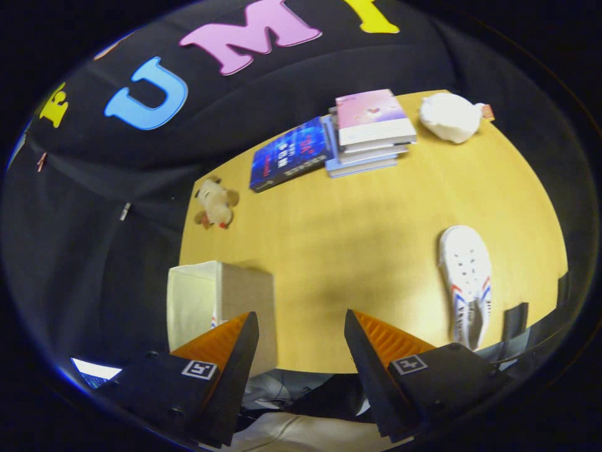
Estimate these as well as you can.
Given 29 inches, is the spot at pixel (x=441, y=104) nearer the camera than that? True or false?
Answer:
true
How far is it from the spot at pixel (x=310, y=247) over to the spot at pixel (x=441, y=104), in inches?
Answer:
about 19.4 inches
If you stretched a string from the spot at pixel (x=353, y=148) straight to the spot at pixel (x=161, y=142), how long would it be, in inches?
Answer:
about 30.4 inches
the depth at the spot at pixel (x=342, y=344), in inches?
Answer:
about 12.3 inches
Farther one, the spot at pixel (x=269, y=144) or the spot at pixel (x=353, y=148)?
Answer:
the spot at pixel (x=269, y=144)
